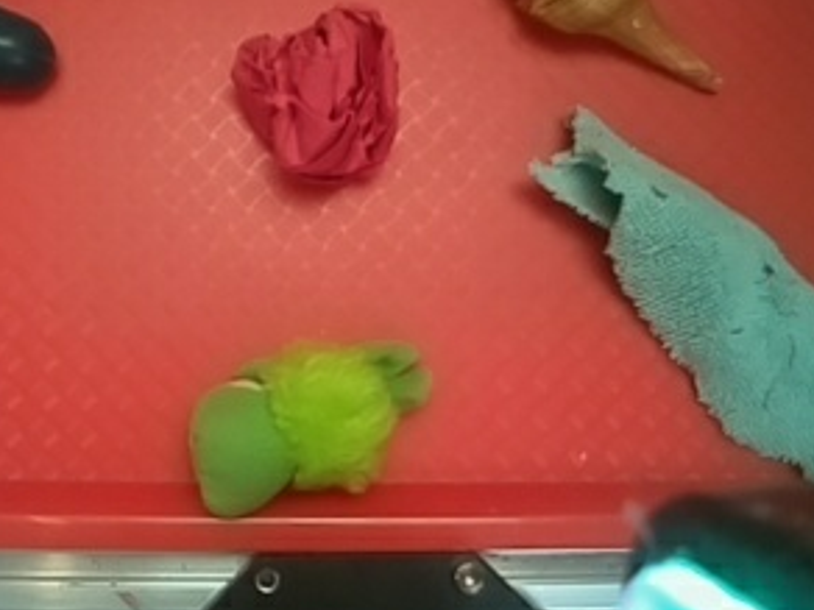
Input: After rotating the image a quarter turn to the right, would the seashell sit above or below the fuzzy light-green plush toy?
Output: below
Input: Seen from the reverse side of a transparent slide of this photo, which side of the seashell is the fuzzy light-green plush toy on: right or left?
Output: right
Input: Sweeping your gaze up the frame from its lower edge, which would you notice first, the fuzzy light-green plush toy or the seashell?
Output: the fuzzy light-green plush toy
